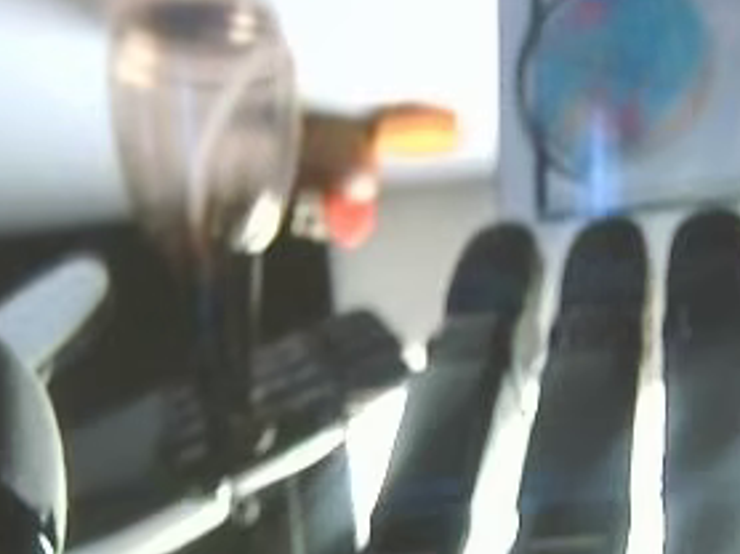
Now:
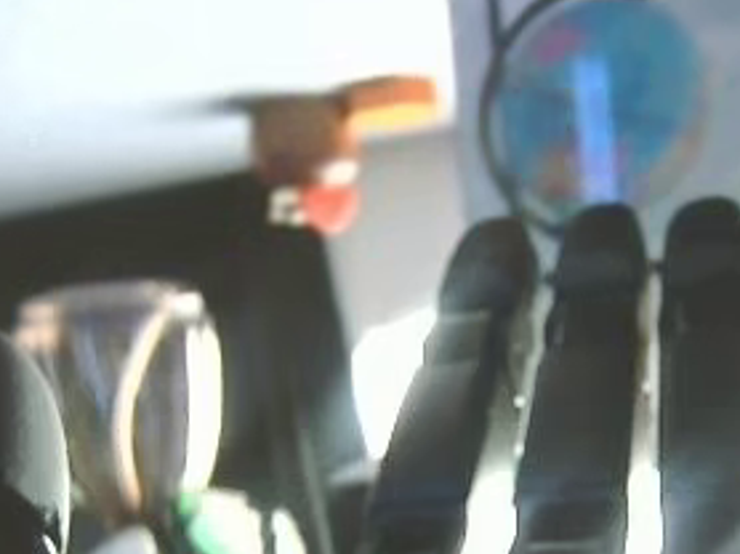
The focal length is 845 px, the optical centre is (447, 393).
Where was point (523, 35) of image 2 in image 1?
[558, 10]
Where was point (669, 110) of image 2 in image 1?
[680, 75]
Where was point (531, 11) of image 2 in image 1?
out of view
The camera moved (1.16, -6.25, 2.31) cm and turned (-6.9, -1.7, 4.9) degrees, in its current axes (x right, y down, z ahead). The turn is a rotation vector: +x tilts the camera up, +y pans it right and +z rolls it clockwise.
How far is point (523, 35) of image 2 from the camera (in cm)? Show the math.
In image 1: (558, 10)
Lens distortion: small
Corrected for the turn = (558, 10) rotated by (6.9, 1.7, -4.9) degrees = (552, -132)
Parallax in y = -132 - 35 = -167 px
Pixels from centre = -132 - 393 = -525 px
Depth = (focal length · move down - pixels from centre · move ahead) / parallax = (845 · (-6.25) - (-525) · 2.31) / (-167) = (-5281.25 - (-1212.75)) / (-167) = -4068.5 / (-167) = 24.4 cm
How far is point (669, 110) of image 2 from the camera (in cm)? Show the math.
In image 1: (680, 75)
Lens distortion: small
Corrected for the turn = (680, 75) rotated by (6.9, 1.7, -4.9) degrees = (687, -72)
Parallax in y = -72 - 110 = -182 px
Pixels from centre = -72 - 393 = -465 px
Depth = (focal length · move down - pixels from centre · move ahead) / parallax = (845 · (-6.25) - (-465) · 2.31) / (-182) = (-5281.25 - (-1074.15)) / (-182) = -4207.1 / (-182) = 23.1 cm
